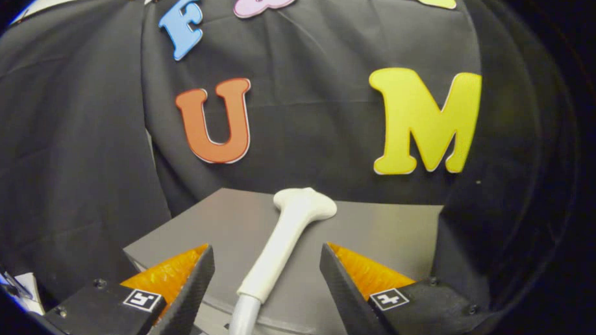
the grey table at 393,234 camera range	276 millimetres
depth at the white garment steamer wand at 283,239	235 millimetres
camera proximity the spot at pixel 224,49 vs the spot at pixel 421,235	the spot at pixel 421,235
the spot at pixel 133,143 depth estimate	583 millimetres
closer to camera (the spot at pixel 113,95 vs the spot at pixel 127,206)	the spot at pixel 113,95
